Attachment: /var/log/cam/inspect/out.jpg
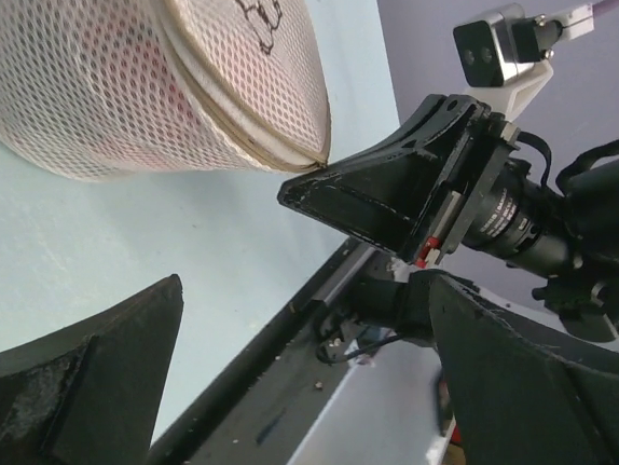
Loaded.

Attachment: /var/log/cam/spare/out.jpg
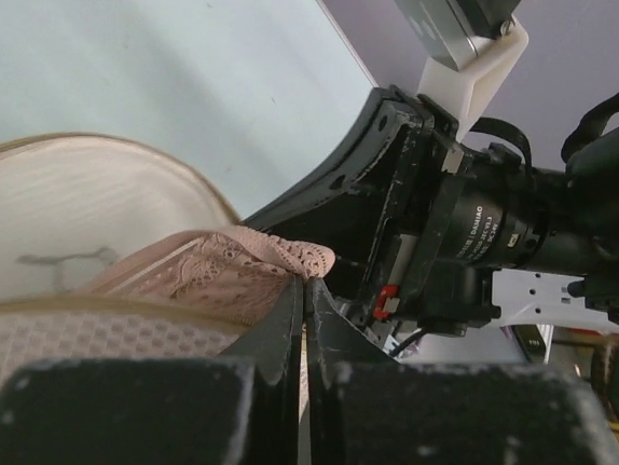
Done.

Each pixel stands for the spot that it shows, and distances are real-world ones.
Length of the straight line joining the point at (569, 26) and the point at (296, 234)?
496 mm
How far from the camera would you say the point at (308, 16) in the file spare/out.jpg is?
526 mm
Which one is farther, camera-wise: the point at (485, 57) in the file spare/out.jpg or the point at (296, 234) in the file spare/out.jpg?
the point at (296, 234) in the file spare/out.jpg
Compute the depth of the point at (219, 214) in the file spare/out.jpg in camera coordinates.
218 mm
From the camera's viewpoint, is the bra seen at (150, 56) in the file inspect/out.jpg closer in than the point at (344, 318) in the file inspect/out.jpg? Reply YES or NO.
YES
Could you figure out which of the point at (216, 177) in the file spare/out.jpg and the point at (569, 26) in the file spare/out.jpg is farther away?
the point at (569, 26) in the file spare/out.jpg
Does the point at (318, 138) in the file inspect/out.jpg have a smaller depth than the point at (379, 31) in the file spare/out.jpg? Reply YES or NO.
YES
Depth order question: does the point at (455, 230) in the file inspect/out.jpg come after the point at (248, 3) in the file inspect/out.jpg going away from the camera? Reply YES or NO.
YES
